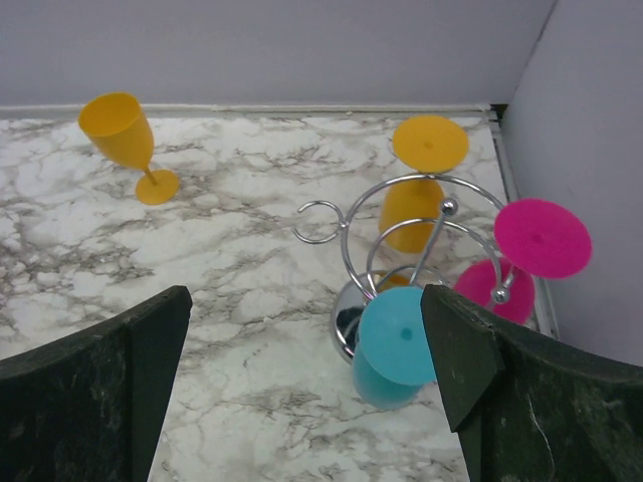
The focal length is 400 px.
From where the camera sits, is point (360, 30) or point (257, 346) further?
point (360, 30)

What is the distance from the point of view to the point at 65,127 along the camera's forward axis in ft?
2.463

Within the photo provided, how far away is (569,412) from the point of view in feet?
0.197

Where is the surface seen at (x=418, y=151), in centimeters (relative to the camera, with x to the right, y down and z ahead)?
(9.3, -9.0, 38.7)

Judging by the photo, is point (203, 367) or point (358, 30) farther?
point (358, 30)

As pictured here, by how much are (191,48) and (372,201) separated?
40.4 centimetres

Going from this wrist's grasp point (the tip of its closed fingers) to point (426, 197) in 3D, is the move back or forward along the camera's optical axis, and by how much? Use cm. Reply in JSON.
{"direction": "forward", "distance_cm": 28.9}

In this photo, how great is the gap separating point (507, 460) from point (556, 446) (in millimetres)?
20

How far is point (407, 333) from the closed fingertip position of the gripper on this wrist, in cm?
17.6

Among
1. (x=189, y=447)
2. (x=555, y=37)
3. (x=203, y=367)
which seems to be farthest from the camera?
(x=555, y=37)

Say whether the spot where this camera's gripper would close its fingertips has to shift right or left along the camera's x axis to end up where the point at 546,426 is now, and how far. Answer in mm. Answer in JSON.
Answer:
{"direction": "right", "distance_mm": 45}

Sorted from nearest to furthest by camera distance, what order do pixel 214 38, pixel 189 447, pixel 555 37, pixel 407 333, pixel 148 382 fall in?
pixel 148 382
pixel 407 333
pixel 189 447
pixel 555 37
pixel 214 38

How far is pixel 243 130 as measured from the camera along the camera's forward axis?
732 mm

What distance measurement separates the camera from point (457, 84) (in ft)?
2.359

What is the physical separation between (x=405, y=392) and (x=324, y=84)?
0.576 meters

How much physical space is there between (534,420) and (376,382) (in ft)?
0.969

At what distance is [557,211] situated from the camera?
0.327 metres

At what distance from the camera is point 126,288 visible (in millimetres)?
587

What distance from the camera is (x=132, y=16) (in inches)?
24.42

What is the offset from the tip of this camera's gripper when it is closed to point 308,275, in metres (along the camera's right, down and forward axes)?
(-0.015, 0.030, 0.440)

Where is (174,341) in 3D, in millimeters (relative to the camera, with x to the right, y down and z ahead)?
(-50, 33, 133)

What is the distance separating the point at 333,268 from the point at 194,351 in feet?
0.746

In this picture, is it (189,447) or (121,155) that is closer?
(189,447)

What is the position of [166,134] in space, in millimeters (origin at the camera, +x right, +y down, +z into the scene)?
(-293, -203, 733)

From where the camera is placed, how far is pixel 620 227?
1.502 ft

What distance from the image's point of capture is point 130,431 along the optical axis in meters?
0.103

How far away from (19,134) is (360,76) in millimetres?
653
